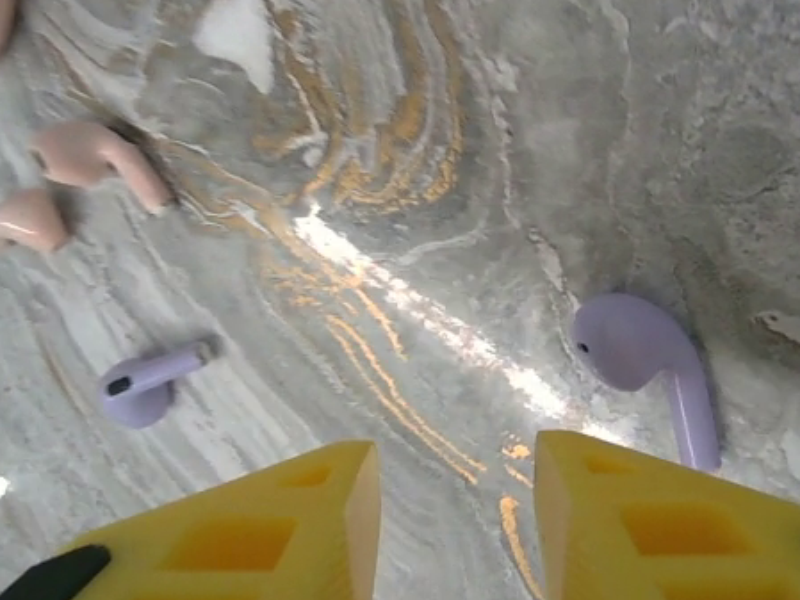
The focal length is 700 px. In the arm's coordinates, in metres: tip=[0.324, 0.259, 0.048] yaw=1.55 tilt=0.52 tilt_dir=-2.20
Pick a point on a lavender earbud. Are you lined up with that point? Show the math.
Lavender earbud: pixel (138, 385)
Where the gripper would land: (538, 372)
Offset right in the image ~ -0.090 m
Offset up in the image ~ -0.013 m
Image right, in the arm's axes = (cos(yaw), sin(yaw)) = (cos(1.55), sin(1.55)) = (0.021, 1.000)
Image up, in the arm's axes = (-sin(yaw), cos(yaw)) = (-1.000, 0.021)
Move = offset right * image right + offset up * image up = -0.090 * (0.021, 1.000) + (-0.013) * (-1.000, 0.021) = (0.011, -0.090) m
New position = tip + move = (0.324, 0.259) + (0.011, -0.090) = (0.335, 0.169) m
Distance to move = sqrt(0.011**2 + (-0.090)**2) = 0.091 m
Lined up (within 0.02 m)? 0.091 >= 0.02, so no
